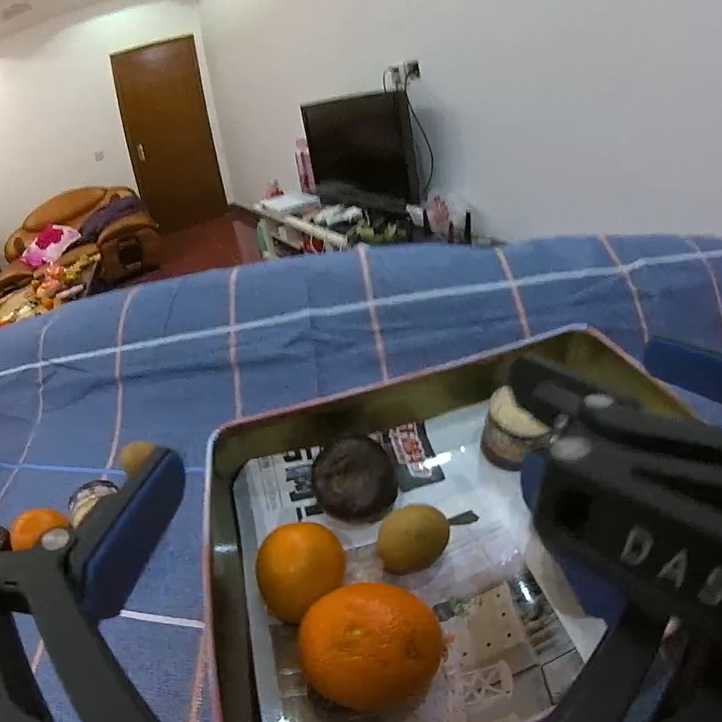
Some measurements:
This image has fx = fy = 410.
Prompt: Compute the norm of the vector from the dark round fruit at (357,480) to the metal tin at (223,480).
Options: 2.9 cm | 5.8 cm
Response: 5.8 cm

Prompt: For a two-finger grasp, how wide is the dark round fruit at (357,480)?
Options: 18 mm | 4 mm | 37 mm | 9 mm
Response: 37 mm

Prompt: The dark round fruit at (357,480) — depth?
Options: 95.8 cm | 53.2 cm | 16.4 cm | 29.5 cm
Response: 16.4 cm

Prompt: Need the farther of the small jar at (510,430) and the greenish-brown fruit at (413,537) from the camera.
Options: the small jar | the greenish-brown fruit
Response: the small jar

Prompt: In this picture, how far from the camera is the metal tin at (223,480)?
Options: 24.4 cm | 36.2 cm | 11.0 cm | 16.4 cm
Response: 16.4 cm

